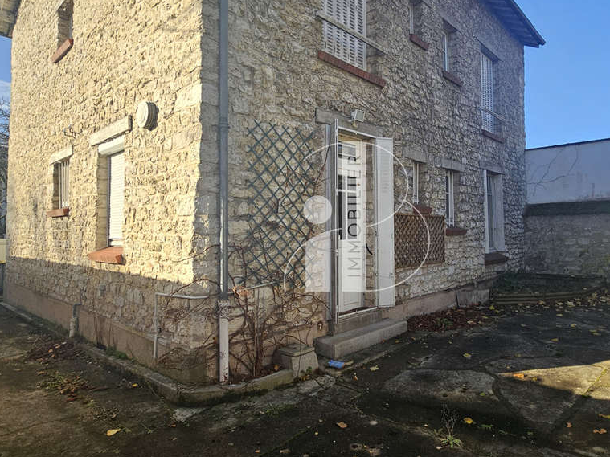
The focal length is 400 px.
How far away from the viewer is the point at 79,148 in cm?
676

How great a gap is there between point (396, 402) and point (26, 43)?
10.6 meters

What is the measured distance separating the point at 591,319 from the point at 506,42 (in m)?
7.28

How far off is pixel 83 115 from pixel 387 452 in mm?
6380

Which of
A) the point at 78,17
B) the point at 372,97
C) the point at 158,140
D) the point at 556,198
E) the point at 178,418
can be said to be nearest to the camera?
the point at 178,418

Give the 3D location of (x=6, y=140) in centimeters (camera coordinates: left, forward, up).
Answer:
(1263, 1905, 380)

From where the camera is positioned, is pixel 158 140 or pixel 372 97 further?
pixel 372 97

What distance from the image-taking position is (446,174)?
24.7ft

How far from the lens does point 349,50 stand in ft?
18.6

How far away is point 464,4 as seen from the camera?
8.05 metres

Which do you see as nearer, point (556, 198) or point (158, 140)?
point (158, 140)

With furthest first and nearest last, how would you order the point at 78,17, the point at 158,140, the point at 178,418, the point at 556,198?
the point at 556,198
the point at 78,17
the point at 158,140
the point at 178,418

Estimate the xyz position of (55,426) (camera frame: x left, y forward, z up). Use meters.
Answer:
(2.02, 3.67, -1.62)

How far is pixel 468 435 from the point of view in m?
2.83

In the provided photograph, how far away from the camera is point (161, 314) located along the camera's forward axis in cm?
444

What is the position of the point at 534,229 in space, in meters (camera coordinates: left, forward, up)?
(-6.06, 9.88, -0.02)

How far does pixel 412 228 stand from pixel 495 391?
10.4 ft

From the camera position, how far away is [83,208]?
6.57 metres

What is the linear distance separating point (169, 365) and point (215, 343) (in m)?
0.55

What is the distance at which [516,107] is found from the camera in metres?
9.93

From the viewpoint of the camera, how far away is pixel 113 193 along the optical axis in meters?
6.05

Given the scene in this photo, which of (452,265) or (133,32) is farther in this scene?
(452,265)

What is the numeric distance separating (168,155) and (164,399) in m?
2.42
